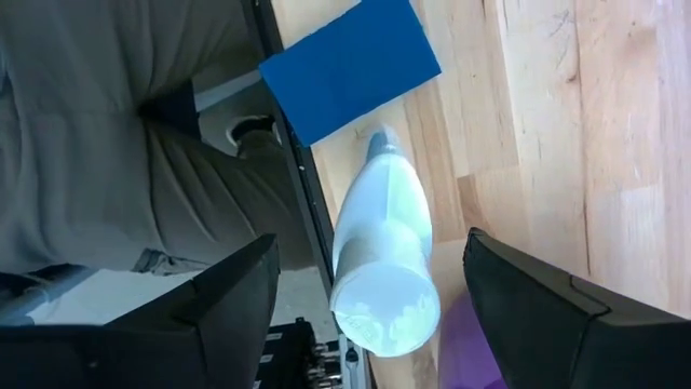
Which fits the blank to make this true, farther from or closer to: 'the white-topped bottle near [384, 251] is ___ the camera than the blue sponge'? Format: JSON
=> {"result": "closer to"}
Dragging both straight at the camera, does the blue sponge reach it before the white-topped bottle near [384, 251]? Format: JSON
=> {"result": "no"}
